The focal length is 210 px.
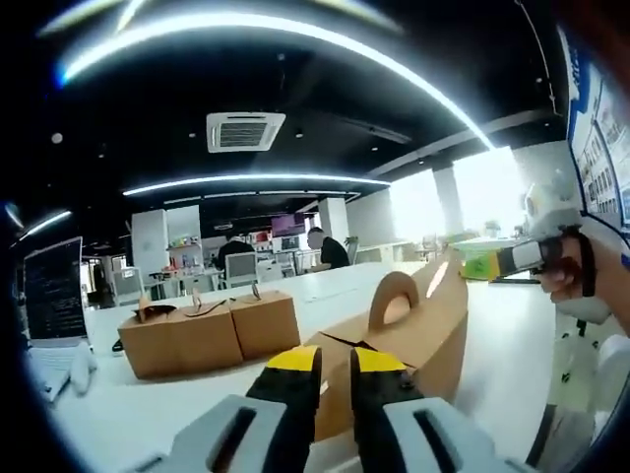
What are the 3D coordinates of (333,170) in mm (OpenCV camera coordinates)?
(54, -1877, 4480)

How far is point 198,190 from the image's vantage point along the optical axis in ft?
13.054

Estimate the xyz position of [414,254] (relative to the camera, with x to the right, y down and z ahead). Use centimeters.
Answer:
(190.0, 3.1, 443.3)

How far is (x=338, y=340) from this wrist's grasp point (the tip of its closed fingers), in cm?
1.5

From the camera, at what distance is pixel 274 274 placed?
3.285 metres

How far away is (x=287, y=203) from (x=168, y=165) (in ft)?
11.357

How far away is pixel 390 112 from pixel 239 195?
397.5cm

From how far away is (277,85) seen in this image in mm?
1645

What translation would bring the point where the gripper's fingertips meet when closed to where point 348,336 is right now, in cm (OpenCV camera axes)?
(1.5, 0.6, 0.9)

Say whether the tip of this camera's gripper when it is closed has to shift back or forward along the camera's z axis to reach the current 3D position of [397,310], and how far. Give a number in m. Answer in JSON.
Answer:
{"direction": "forward", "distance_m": 0.023}

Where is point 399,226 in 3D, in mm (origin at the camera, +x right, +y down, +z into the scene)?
(1739, -691, 5064)

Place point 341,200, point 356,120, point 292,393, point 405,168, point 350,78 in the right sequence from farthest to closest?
point 341,200 → point 405,168 → point 356,120 → point 350,78 → point 292,393

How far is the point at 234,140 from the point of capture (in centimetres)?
222.0

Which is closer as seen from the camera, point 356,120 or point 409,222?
point 356,120

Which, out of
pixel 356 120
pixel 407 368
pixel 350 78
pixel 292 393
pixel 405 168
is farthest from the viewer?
pixel 405 168

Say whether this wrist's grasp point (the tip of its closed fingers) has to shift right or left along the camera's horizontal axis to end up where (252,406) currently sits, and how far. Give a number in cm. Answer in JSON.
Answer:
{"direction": "left", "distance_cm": 2.5}

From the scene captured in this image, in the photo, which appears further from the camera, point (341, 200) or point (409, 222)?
point (341, 200)

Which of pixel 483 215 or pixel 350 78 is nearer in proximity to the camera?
pixel 350 78

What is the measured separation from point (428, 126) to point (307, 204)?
151.50 inches

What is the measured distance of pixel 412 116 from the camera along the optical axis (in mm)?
2598

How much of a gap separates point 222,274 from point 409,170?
15.108ft

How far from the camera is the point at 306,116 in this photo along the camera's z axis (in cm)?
241.7

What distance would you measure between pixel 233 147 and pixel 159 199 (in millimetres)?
3072

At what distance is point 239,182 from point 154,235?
2475mm

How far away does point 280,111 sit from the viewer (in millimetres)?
2008

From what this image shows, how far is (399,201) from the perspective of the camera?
196.95 inches

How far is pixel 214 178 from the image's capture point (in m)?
3.350
